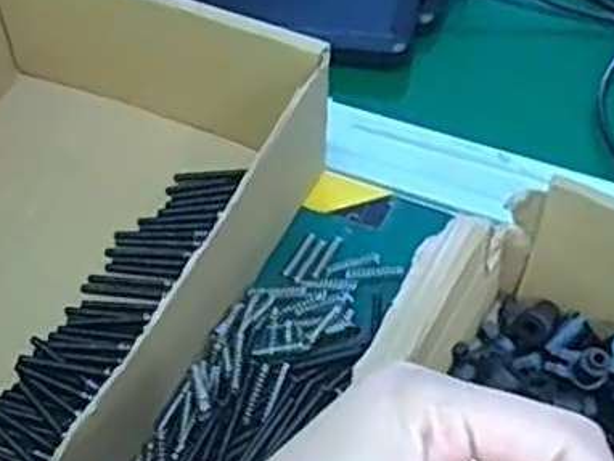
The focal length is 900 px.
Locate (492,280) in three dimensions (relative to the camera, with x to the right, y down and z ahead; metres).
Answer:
(0.071, 0.020, 0.353)

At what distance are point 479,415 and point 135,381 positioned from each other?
12.8 cm

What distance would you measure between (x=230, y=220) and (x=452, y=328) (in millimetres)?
90

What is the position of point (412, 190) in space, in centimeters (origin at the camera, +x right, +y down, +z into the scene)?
(4.7, -1.8, 41.6)

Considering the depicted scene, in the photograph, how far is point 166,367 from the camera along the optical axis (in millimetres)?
318

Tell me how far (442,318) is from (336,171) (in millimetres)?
115

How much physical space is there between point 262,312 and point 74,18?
7.11 inches

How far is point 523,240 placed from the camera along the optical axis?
0.344 m

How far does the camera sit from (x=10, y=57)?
43.5 centimetres

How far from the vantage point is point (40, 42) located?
0.441 metres

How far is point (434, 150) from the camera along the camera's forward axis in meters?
0.427

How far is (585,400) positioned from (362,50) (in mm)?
208

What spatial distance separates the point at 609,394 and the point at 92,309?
0.674ft

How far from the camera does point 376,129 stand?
43.9cm

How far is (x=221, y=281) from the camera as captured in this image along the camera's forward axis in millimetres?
336

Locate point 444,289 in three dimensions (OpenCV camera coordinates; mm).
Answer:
(48, 21, 323)

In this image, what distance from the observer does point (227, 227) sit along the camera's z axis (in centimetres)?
32.1

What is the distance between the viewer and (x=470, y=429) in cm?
20.9
